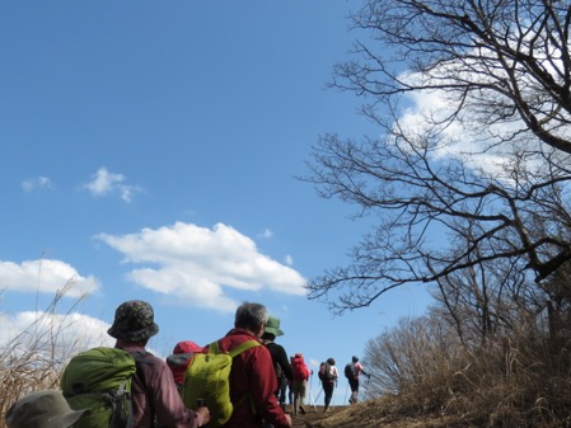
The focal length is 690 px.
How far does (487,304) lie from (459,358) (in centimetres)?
141

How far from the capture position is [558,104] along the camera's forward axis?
1062 centimetres

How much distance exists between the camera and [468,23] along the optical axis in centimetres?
1139

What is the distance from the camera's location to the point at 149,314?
4.11 m

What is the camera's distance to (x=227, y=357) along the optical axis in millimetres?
4444

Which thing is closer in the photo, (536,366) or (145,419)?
(145,419)

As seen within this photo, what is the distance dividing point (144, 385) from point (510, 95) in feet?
28.7

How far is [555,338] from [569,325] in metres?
0.31

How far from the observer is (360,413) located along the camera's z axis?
15.1m

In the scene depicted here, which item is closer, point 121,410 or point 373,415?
point 121,410

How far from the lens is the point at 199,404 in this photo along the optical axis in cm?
430

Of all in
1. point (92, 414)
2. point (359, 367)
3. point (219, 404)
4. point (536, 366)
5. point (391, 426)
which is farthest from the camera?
point (359, 367)

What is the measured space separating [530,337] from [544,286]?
61.6 inches

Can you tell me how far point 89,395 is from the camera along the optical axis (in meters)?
3.35

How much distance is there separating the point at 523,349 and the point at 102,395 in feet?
28.4

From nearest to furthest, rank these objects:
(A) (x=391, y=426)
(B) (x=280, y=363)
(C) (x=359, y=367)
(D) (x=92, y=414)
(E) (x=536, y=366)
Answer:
1. (D) (x=92, y=414)
2. (B) (x=280, y=363)
3. (E) (x=536, y=366)
4. (A) (x=391, y=426)
5. (C) (x=359, y=367)

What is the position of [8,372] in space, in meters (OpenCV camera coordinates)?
(-2.36, 1.37, 6.05)

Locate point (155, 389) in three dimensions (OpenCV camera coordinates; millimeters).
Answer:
(-709, 969, 3810)

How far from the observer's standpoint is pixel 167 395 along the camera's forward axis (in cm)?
382

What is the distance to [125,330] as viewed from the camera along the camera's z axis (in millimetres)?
4035

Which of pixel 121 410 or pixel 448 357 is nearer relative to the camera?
pixel 121 410

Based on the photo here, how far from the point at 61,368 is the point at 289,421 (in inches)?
106

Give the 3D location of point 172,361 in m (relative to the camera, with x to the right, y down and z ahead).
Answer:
(-0.92, 1.21, 5.67)
